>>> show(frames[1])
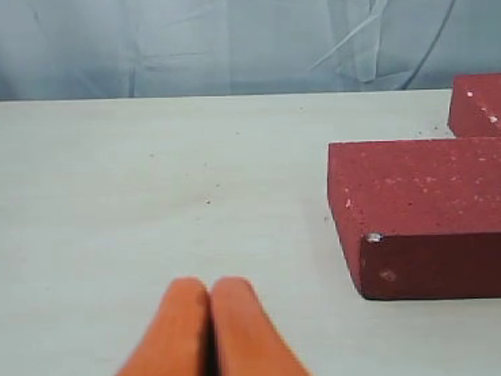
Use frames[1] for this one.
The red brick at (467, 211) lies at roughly 0.42m from the camera.
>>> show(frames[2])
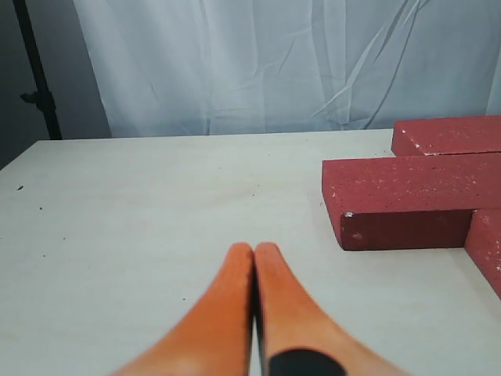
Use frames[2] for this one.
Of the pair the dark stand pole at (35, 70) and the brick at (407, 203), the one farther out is the dark stand pole.
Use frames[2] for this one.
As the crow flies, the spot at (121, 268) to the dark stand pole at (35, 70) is 0.48m.
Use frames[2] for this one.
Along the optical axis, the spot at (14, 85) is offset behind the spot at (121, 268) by 0.34m.
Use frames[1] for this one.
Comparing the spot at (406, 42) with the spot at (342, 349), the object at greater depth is the spot at (406, 42).
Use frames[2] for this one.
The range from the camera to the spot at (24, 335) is 0.33m.
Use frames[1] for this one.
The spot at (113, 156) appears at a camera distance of 0.58m.
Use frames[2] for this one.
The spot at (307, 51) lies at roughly 0.67m from the camera.
